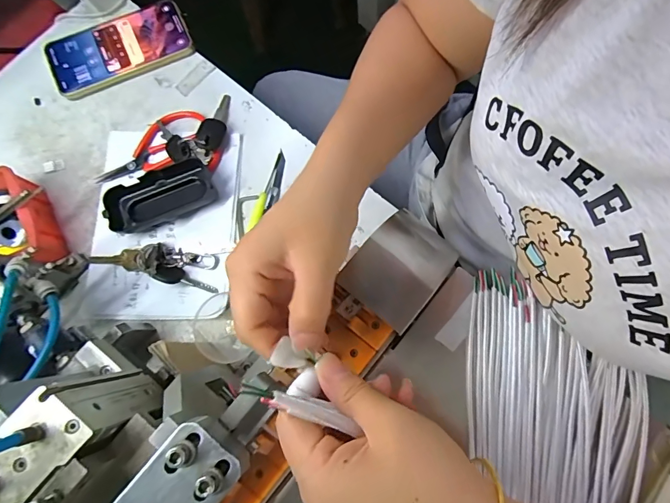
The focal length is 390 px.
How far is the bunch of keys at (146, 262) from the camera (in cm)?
40.6
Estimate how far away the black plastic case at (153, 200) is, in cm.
41.9
